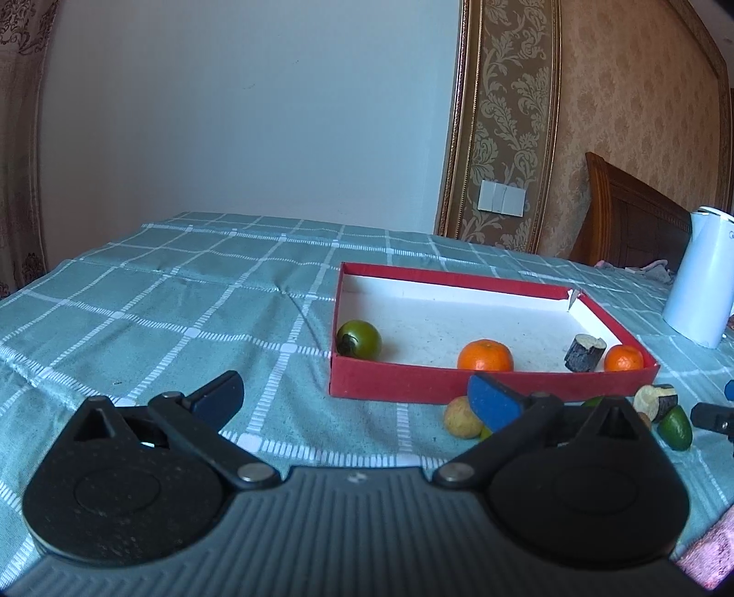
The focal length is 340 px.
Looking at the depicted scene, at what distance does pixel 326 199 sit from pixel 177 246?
1.645ft

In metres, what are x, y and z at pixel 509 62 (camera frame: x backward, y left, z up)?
(-0.784, -0.458, 0.689)

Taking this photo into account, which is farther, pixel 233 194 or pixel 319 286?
pixel 233 194

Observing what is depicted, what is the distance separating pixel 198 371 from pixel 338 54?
871 mm

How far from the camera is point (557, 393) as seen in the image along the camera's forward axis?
0.726 ft

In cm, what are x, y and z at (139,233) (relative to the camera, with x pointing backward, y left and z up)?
(-52.9, 39.9, 10.7)

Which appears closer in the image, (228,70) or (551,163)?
(228,70)

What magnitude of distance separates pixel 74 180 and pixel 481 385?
3.687 ft

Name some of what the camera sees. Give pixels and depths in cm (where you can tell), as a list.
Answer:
- red tray [459,385]: 21.2 cm
- green fruit [359,339]: 24.6 cm
- white kettle [702,280]
- checked teal tablecloth [184,303]: 31.5 cm
- yellowish fruit [462,417]: 18.8 cm

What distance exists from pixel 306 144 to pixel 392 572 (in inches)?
36.17

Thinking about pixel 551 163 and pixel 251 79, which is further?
pixel 551 163

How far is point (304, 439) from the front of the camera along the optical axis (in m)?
0.185

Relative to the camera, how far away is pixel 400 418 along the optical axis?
0.698ft

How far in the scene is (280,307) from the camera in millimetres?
338

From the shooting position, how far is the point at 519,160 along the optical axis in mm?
912

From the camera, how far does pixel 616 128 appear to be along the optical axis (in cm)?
101.0

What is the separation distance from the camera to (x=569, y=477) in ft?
0.166

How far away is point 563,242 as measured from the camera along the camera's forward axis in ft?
3.709
